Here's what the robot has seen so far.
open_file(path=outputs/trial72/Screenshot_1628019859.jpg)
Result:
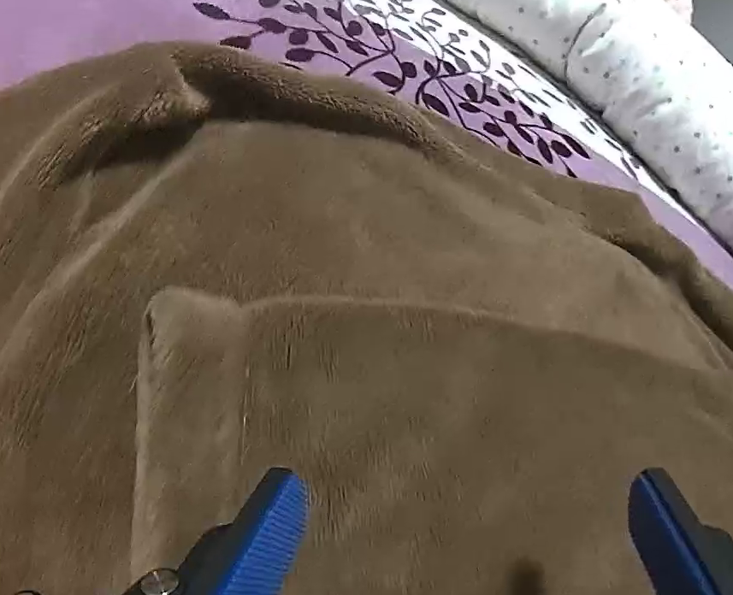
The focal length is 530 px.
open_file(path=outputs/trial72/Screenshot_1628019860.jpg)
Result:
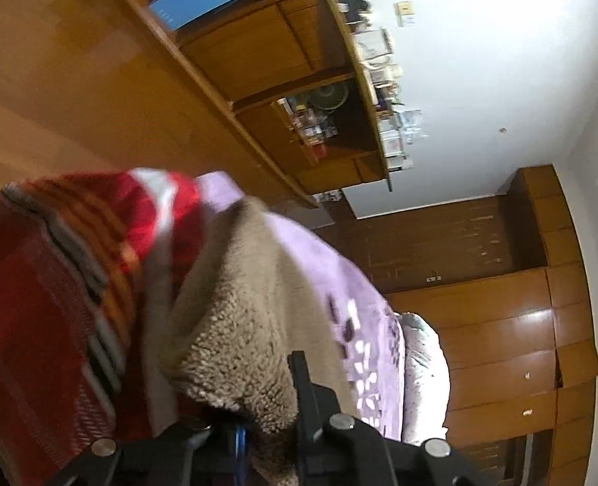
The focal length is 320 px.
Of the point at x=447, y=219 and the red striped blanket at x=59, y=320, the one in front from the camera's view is the red striped blanket at x=59, y=320.
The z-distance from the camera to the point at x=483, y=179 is 2.91 m.
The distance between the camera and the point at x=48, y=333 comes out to 0.09 m.
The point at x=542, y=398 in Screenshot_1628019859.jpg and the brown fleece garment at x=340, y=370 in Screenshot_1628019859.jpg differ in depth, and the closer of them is the brown fleece garment at x=340, y=370 in Screenshot_1628019859.jpg.
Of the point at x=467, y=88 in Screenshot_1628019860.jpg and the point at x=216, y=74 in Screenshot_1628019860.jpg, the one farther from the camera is the point at x=467, y=88 in Screenshot_1628019860.jpg.
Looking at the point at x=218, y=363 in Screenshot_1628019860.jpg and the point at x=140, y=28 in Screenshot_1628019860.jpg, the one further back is the point at x=140, y=28 in Screenshot_1628019860.jpg.
